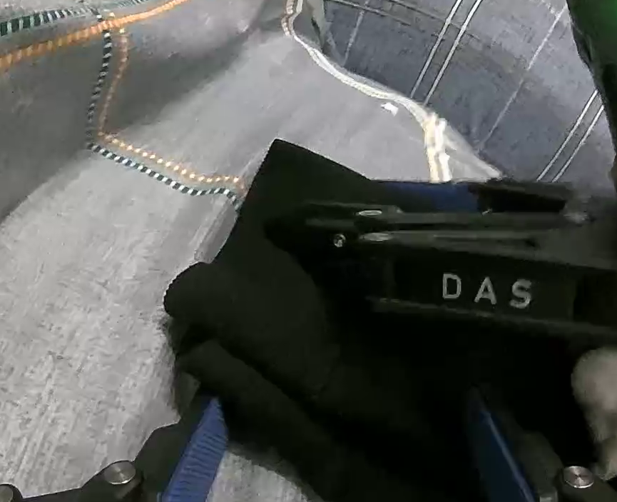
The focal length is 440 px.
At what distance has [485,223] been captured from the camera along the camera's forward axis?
0.103 metres

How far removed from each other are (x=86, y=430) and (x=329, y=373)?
0.068 m

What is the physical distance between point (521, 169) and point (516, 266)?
0.356 m

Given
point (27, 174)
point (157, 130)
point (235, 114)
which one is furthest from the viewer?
point (235, 114)

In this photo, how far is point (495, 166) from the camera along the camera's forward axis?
1.319 ft

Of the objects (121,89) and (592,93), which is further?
(592,93)

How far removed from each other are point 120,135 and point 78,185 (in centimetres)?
3.9

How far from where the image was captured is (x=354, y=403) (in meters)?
0.111

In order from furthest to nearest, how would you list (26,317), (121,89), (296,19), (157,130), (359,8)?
(359,8) → (296,19) → (157,130) → (121,89) → (26,317)

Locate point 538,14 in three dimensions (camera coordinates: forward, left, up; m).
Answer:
(0.321, -0.202, 0.222)

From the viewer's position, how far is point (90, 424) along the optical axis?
0.100 metres

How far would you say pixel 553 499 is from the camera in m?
0.063

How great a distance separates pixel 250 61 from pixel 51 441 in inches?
9.98

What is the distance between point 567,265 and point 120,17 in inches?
7.08

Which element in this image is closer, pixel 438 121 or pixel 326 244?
pixel 326 244

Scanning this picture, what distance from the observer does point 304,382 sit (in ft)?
0.363

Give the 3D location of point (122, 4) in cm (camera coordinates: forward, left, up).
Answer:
(15.4, 8.0, 10.5)

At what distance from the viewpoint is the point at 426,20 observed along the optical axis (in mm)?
343

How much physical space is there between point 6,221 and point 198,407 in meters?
0.095

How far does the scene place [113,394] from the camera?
10.9 cm

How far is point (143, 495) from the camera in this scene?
7.1cm

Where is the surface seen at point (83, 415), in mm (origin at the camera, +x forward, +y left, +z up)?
(101, 61, -42)
